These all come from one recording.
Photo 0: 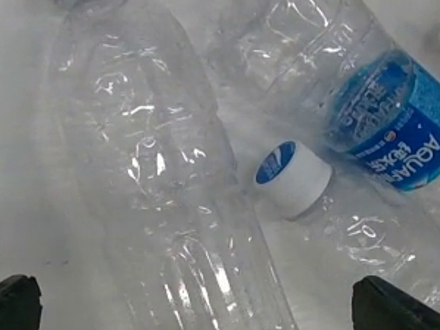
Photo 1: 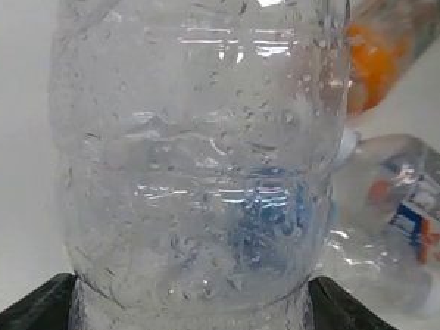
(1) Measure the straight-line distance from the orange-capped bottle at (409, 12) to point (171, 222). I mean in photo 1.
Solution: ~34.1 cm.
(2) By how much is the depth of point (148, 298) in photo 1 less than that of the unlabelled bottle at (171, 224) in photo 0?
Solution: 9.0 cm.
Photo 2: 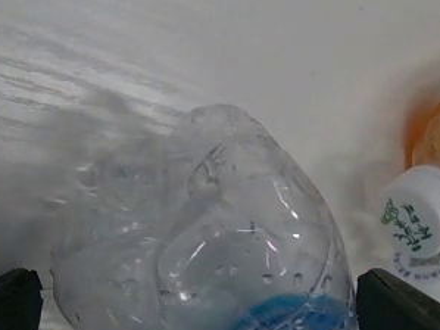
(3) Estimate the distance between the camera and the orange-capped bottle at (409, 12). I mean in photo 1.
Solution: ~42.0 cm.
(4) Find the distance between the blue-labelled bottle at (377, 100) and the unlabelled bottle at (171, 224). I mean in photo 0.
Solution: ~11.0 cm.
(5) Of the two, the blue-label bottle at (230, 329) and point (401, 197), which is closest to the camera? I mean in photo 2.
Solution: The blue-label bottle at (230, 329).
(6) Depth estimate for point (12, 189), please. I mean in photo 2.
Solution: ~14.2 cm.
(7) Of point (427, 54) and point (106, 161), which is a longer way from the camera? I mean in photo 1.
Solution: Point (427, 54).
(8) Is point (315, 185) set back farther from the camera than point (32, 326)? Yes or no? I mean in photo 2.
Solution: Yes.
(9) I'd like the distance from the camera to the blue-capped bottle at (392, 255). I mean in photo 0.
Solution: ~27.5 cm.
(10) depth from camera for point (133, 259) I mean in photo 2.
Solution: ~14.0 cm.
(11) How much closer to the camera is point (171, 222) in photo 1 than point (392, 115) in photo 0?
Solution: 12.3 cm.
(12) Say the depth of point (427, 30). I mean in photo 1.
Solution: ~43.2 cm.
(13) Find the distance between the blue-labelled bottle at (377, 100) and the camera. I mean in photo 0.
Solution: ~26.3 cm.
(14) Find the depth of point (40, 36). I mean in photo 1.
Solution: ~38.3 cm.
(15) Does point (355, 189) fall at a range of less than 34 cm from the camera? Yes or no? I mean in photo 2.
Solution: Yes.
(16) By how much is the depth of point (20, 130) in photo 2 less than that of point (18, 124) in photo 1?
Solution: 21.8 cm.
